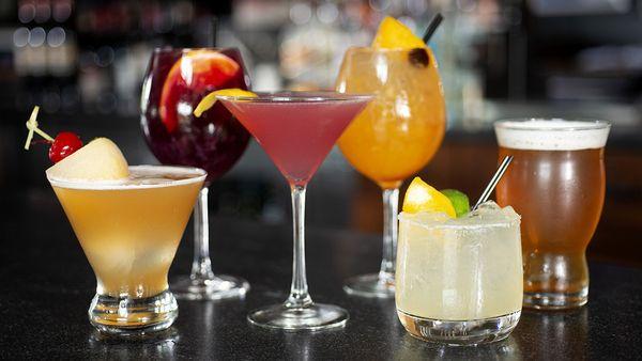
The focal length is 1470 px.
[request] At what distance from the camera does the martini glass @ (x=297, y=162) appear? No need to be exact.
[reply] 116 centimetres
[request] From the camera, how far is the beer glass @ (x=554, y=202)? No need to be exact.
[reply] 116 centimetres
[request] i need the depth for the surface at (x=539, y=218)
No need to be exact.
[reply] 116 centimetres
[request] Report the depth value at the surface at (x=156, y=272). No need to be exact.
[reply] 111 centimetres
